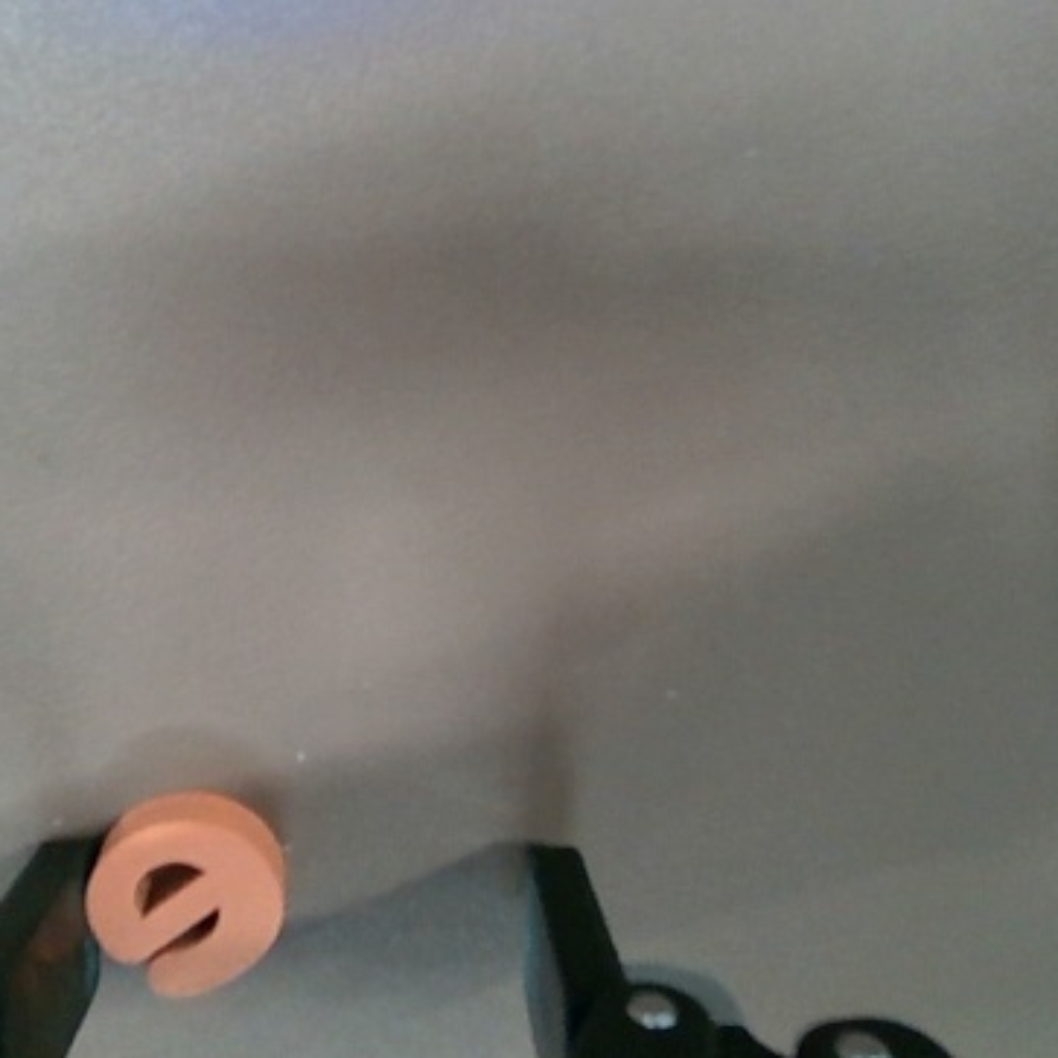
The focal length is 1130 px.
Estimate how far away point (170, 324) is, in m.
0.133
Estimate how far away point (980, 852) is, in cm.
16.0
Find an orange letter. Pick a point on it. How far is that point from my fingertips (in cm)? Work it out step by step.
Where the fingertips would meet: at (320, 899), depth ≈ 16.4 cm
Orange letter: at (187, 887), depth ≈ 14.3 cm
Ahead = object depth - fingertip depth = 14.3 - 16.4 = -2.1 cm
Right of the fingertips ≈ -1.5 cm
Down from the fingertips ≈ -0.9 cm
Total distance = √(ahead² + right² + down²) = √((-2.1)² + (-1.5)² + (-0.9)²) = 2.7 cm
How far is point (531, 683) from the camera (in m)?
0.149
